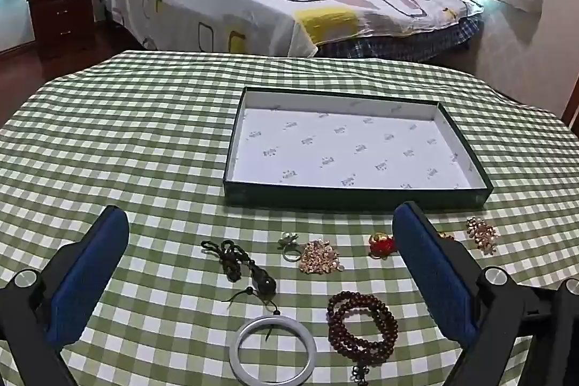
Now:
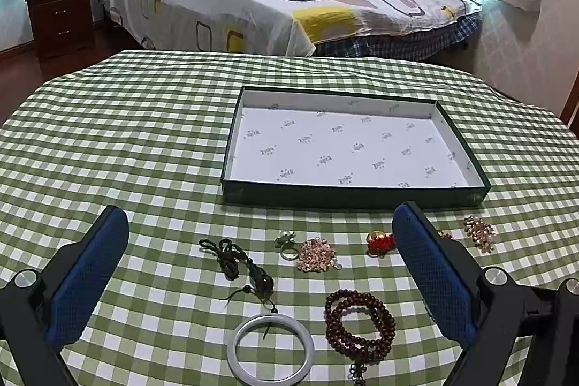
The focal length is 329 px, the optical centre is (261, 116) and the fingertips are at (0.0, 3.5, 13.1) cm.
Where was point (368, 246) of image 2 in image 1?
[371, 247]
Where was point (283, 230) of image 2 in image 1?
[286, 232]
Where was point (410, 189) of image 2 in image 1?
[412, 191]
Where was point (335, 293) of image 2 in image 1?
[338, 294]
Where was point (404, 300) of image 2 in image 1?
[407, 302]
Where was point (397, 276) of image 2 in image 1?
[399, 278]
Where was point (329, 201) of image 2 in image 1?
[331, 203]
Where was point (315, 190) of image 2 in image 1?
[318, 191]
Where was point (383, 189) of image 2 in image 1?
[386, 191]
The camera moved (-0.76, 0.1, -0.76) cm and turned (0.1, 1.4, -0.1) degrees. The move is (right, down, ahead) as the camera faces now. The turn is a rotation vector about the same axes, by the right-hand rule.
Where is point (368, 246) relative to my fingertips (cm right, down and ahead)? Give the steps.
Match in image 1: (371, 247)
Lens distortion: too large to triangulate
Depth: about 30.3 cm
Right of the camera: about 10.9 cm
Down from the camera: about 13.1 cm
From the fingertips = (right, down, depth) - fingertips = (10.9, 13.1, 30.3) - (0.0, 3.5, 13.1) = (10.9, 9.6, 17.2) cm
Between the fingers? no
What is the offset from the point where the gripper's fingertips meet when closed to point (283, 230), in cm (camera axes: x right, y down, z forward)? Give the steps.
Match in image 1: (286, 232)
Lens distortion: small
Corrected for the turn = (286, 232) rotated by (-0.1, -1.4, 0.1) degrees = (278, 233)
Disparity in x = 278 - 283 = -5 px, too small to triangulate
Depth: about 32.9 cm
Right of the camera: about 2.3 cm
Down from the camera: about 11.9 cm
From the fingertips = (right, down, depth) - fingertips = (2.3, 11.9, 32.9) - (0.0, 3.5, 13.1) = (2.3, 8.4, 19.8) cm
Between the fingers? no
